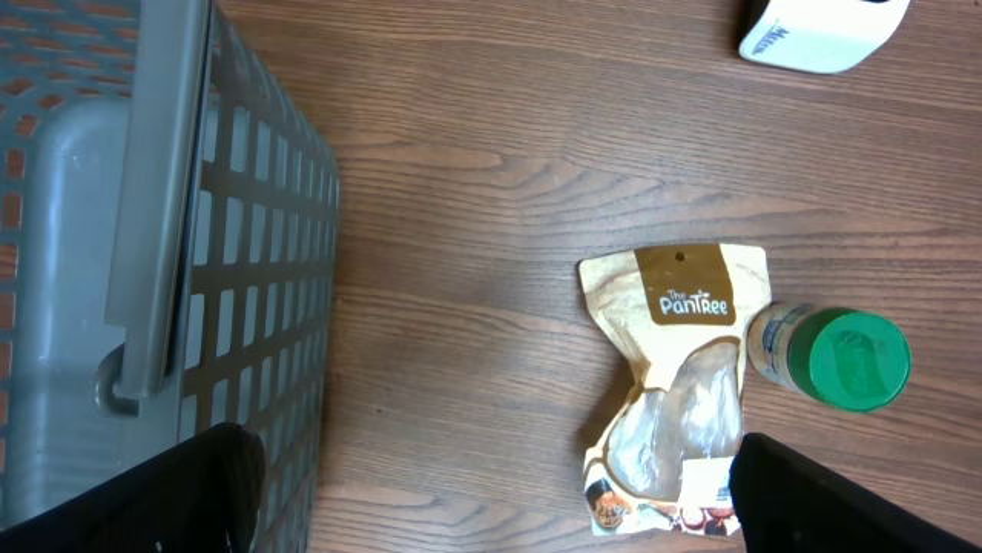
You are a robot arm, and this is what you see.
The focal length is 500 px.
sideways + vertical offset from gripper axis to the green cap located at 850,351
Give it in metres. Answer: right by 0.232, down by 0.111
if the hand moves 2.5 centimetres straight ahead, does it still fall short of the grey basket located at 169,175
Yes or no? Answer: Yes
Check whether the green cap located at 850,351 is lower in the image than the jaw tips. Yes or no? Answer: No
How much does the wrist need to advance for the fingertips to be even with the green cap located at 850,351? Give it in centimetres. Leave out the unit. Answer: 19.7
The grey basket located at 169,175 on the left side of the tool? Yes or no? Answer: Yes
